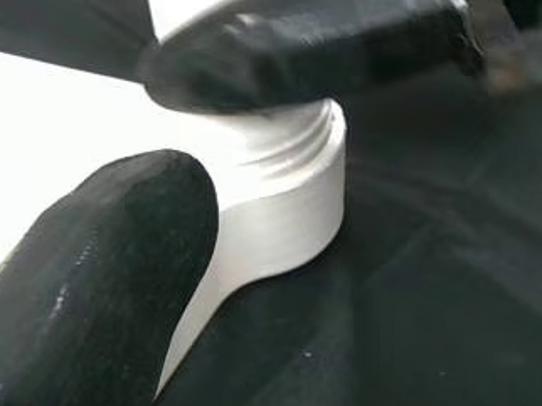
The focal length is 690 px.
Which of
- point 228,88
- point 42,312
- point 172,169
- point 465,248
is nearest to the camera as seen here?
point 42,312

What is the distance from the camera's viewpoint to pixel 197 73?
13.0cm

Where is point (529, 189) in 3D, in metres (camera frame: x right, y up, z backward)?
(0.078, 0.004, -0.199)

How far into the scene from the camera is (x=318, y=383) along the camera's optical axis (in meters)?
0.17

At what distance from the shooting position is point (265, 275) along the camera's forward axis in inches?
7.12

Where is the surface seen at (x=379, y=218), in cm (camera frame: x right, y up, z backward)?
(3.2, -0.4, -20.1)

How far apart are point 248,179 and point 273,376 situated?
4.8cm

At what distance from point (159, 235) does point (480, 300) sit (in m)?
0.12

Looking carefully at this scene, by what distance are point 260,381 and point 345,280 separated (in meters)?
0.04

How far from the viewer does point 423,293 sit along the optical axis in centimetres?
18.1

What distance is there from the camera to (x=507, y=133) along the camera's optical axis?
216 mm

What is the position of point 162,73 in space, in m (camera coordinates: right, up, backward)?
(-0.021, 0.026, -0.137)

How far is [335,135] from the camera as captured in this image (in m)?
0.17

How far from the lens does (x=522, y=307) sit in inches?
6.82

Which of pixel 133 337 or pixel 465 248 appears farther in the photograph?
pixel 465 248

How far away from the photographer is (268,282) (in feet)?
0.63

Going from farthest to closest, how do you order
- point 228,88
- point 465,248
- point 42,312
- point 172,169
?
point 465,248, point 228,88, point 172,169, point 42,312

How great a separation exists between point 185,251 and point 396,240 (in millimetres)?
114

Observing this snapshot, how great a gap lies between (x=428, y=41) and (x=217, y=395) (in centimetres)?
9.7

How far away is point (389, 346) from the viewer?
17.2cm

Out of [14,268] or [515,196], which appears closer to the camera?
[14,268]

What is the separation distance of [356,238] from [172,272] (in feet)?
0.38

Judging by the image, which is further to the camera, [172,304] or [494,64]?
[494,64]
